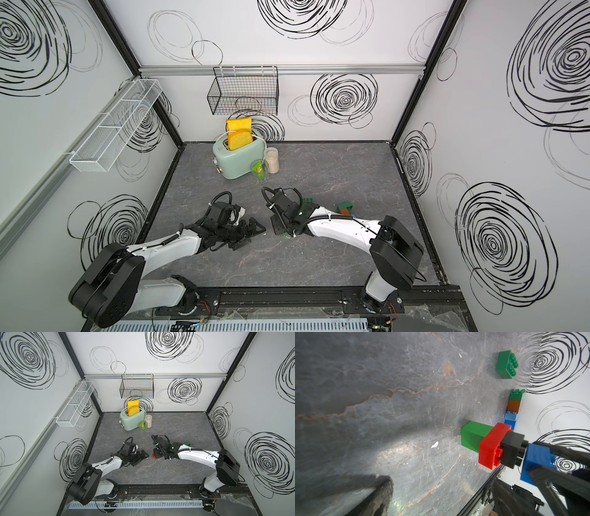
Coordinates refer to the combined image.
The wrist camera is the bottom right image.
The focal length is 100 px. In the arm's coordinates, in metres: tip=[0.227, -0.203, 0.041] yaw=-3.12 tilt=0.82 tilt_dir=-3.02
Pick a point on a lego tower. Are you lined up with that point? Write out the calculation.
Lego tower: pixel (492, 443)
Where the gripper would land, going straight down: (419, 464)
Gap right in the picture ≈ 0.073 m
Gap up in the picture ≈ 0.014 m
Picture right, in the arm's axes = (cos(yaw), sin(yaw)) = (cos(-3.12), sin(-3.12)) = (-1.000, -0.022)
Picture up, in the arm's axes = (-sin(yaw), cos(yaw)) = (0.022, -1.000)
Move = gap right × picture right + gap up × picture up = 0.073 × (-1.000, -0.022) + 0.014 × (0.022, -1.000) = (-0.073, -0.016) m
New position = tip + move = (0.227, -0.203) + (-0.073, -0.016) = (0.154, -0.219) m
Length of the move = √((-0.073)² + (-0.016)²) = 0.075 m
Lined up (within 0.02 m)? 0.075 ≥ 0.02, so no
